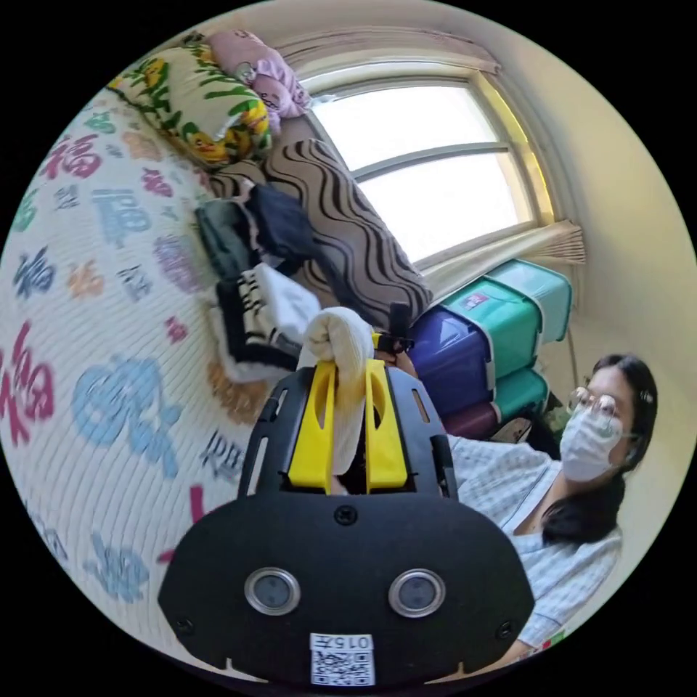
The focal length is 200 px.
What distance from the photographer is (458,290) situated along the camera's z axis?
1383 millimetres

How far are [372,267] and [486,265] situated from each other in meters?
1.013

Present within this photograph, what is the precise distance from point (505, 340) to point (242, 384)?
1330 mm

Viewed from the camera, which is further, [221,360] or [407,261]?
[407,261]

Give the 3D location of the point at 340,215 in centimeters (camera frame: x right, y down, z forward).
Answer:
(-6.8, -81.2, 102.2)

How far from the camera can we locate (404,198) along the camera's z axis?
1.496 metres

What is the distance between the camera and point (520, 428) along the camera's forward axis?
3.375ft

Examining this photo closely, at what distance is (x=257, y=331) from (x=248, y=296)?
0.111m

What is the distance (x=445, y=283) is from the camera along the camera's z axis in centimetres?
145.3

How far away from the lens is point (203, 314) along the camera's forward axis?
504 millimetres

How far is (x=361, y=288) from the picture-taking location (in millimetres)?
1216

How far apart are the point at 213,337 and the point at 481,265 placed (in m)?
1.841

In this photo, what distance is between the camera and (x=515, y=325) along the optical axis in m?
0.959

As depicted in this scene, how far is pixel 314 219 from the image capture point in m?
1.003

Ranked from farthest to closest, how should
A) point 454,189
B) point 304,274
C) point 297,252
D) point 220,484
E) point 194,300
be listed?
1. point 454,189
2. point 304,274
3. point 297,252
4. point 194,300
5. point 220,484

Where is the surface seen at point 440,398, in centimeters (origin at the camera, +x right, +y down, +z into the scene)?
(54.5, 26.5, 117.7)

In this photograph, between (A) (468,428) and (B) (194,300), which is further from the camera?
(A) (468,428)

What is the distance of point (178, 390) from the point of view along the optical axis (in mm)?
342

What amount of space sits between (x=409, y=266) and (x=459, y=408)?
1.002 meters

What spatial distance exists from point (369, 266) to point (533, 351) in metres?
1.251

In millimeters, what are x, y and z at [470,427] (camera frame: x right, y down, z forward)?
(792, 480, 1176)

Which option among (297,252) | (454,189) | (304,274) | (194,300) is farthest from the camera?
(454,189)

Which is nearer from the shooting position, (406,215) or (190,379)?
(190,379)
